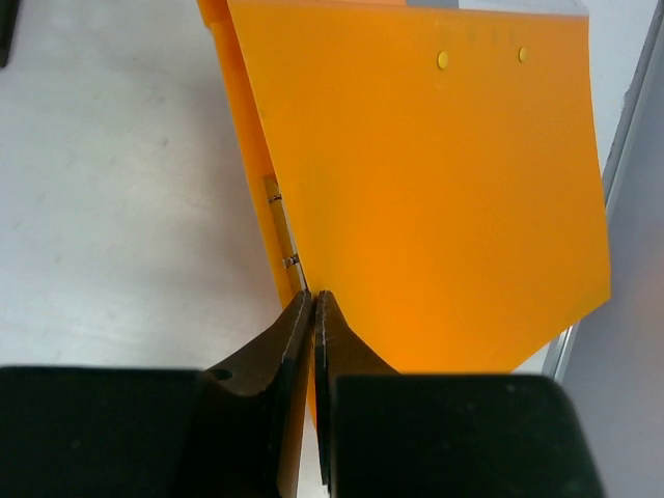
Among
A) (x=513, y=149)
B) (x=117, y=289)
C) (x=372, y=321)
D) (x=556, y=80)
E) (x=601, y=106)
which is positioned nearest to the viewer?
(x=372, y=321)

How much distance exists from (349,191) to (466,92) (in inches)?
3.82

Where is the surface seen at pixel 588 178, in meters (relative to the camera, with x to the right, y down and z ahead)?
(0.196, -0.058, 0.307)

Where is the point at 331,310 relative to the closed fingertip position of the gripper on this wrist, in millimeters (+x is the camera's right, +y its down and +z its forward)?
(6, 0, -30)

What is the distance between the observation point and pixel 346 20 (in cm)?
17.1

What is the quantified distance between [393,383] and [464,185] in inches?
8.10

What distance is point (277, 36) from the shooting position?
0.15 meters

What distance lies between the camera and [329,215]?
0.562 feet

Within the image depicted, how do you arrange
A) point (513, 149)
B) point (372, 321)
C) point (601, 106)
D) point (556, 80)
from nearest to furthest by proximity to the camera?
point (372, 321)
point (513, 149)
point (556, 80)
point (601, 106)

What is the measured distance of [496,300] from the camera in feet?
0.82

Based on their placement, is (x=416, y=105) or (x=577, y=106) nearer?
(x=416, y=105)

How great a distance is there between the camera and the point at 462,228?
224 millimetres

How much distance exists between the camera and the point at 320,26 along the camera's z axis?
0.16 m

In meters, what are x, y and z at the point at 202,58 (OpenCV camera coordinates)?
(-0.072, -0.109, 0.223)

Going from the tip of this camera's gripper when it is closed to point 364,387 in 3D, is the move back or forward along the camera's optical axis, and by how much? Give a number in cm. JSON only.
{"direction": "back", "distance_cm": 11.6}

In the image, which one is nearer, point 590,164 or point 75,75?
point 75,75

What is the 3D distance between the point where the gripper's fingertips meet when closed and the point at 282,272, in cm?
2.3

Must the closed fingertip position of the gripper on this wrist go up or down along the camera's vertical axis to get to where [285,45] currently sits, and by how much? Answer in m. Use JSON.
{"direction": "up", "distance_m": 0.097}

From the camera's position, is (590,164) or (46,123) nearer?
(46,123)

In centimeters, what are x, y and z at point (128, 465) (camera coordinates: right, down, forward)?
(-1.5, 1.5, 2.9)

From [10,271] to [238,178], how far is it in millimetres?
123

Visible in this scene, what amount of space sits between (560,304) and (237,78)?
0.27 metres

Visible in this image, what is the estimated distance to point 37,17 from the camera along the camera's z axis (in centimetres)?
19.6

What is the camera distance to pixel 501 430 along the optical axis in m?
0.03

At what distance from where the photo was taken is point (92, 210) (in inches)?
8.29

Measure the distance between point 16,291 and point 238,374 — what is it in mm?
191

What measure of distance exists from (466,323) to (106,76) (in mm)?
236
